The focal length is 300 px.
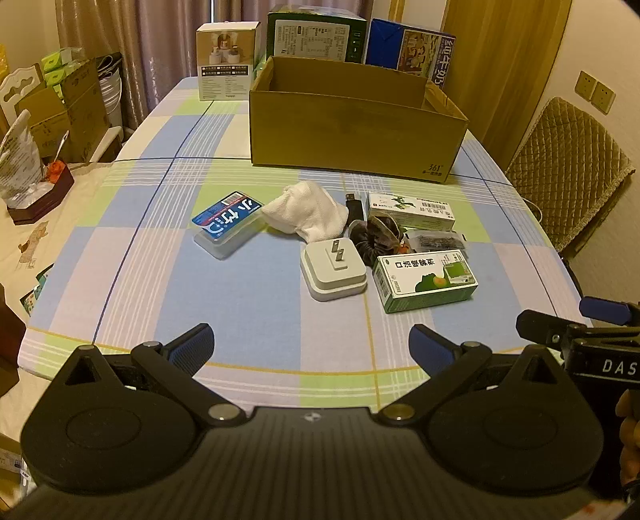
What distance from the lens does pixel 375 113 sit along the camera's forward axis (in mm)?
390

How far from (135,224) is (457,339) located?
434 mm

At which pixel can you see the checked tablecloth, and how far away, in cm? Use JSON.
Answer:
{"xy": [239, 303], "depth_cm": 30.5}

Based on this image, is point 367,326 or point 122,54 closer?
point 367,326

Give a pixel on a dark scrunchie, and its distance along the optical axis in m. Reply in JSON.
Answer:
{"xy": [377, 235], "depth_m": 0.320}

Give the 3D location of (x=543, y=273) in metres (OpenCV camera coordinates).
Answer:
(0.370, 0.031, 0.375)

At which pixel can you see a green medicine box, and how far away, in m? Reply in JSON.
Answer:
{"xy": [425, 280], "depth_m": 0.306}

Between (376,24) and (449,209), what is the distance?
47.8cm

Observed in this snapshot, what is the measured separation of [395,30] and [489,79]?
0.492m

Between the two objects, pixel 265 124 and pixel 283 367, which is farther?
pixel 265 124

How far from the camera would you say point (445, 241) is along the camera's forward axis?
362 mm

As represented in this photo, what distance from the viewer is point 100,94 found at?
1.024m

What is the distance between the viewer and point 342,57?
534mm

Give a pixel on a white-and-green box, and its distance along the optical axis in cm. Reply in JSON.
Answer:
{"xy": [411, 210], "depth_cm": 39.1}

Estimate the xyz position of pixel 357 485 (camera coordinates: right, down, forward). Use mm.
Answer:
(8, 40, 40)

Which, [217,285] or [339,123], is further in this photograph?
[339,123]

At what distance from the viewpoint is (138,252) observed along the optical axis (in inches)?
13.06

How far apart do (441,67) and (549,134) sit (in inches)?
18.60

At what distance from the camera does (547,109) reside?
712mm

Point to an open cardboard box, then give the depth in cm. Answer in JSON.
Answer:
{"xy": [352, 131], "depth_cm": 41.6}

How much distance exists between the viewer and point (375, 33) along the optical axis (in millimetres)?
543

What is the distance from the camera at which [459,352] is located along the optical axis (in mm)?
92

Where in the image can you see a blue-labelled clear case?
(226, 223)
